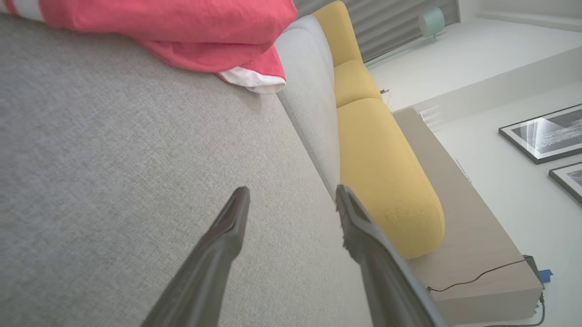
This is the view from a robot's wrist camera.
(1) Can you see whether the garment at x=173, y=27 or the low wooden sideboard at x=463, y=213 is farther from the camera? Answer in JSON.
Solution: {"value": "low wooden sideboard"}
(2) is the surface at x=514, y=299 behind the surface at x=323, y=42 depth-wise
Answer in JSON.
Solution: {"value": false}
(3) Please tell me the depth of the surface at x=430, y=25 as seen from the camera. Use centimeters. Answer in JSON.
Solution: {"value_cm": 264.4}
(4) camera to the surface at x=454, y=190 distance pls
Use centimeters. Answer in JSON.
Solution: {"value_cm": 109.1}
